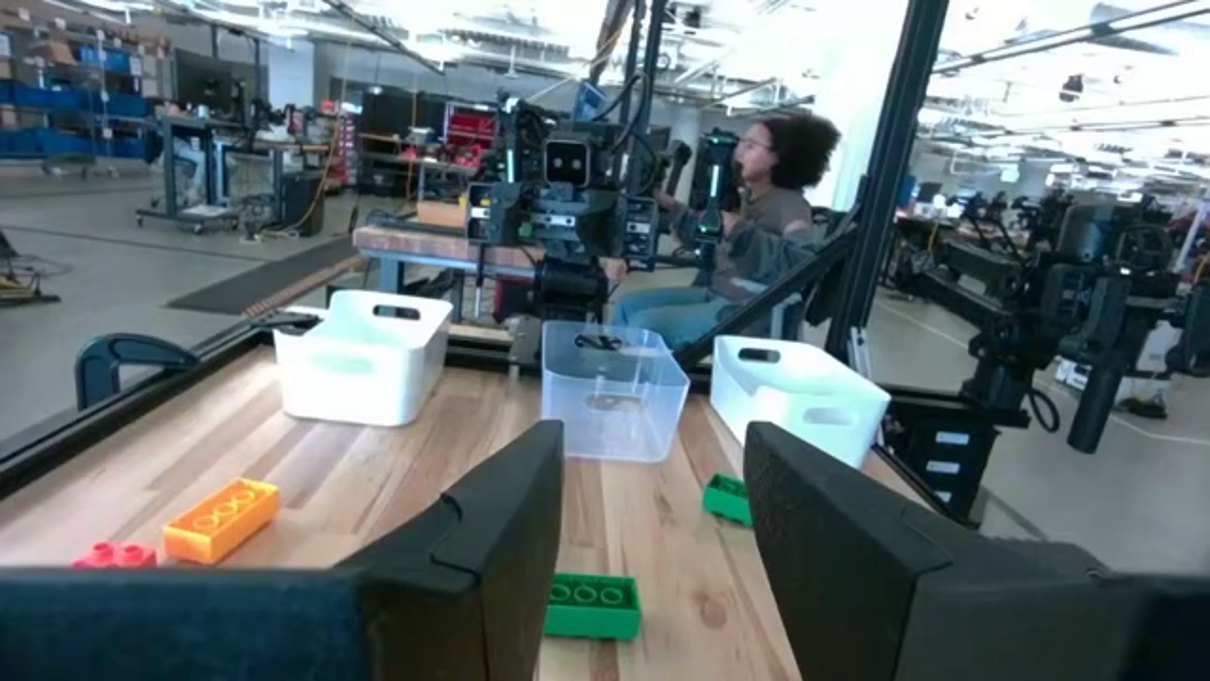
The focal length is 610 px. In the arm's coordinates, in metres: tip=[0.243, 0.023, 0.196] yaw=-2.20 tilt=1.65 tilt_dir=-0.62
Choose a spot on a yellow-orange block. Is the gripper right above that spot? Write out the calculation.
Yellow-orange block: at (203, 536)
Where the gripper would land: below the picture
Error right in the picture ≈ -0.232 m
Error up in the picture ≈ 0.221 m
Picture right, in the arm's axes = (cos(yaw), sin(yaw)) = (cos(-2.20), sin(-2.20)) = (-0.589, -0.808)
Picture up, in the arm's axes = (-sin(yaw), cos(yaw)) = (0.808, -0.589)
Move = error right × picture right + error up × picture up = -0.232 × (-0.589, -0.808) + 0.221 × (0.808, -0.589) = (0.315, 0.057) m
Goal = tip + move = (0.243, 0.023) + (0.315, 0.057) = (0.558, 0.080) m
Length of the move = √(0.315² + 0.057²) = 0.320 m
Lined up (within 0.02 m)? 0.320 ≥ 0.02, so no
